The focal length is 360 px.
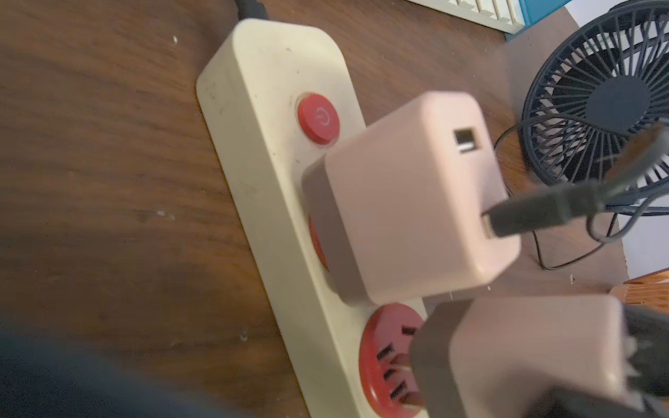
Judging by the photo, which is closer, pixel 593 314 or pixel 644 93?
pixel 593 314

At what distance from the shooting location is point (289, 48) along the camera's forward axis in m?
0.125

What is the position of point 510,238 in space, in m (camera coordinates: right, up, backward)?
(0.046, -0.008, -0.093)

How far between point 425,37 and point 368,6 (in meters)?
0.058

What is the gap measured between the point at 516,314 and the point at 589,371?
20 mm

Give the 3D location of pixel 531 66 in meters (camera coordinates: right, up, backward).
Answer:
(0.205, 0.136, -0.383)

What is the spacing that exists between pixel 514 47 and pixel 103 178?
378 millimetres

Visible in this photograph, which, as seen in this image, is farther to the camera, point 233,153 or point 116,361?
point 233,153

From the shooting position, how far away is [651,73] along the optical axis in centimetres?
25.8

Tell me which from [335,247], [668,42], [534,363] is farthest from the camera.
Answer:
[668,42]

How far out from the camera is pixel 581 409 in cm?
7.0

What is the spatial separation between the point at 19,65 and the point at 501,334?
0.471 ft

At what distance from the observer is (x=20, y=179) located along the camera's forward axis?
9.6cm

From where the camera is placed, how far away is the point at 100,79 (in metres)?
0.115

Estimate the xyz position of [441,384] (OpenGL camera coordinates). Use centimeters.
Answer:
(2.9, -4.4, -9.2)

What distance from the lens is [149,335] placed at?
0.106 meters

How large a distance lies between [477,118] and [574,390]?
65mm

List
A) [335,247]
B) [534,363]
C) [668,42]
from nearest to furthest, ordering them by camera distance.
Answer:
1. [534,363]
2. [335,247]
3. [668,42]

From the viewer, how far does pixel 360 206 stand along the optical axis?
0.330 ft

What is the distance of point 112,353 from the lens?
0.098 meters

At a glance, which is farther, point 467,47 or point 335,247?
point 467,47

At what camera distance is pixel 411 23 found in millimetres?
244

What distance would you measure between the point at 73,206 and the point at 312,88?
0.080 metres
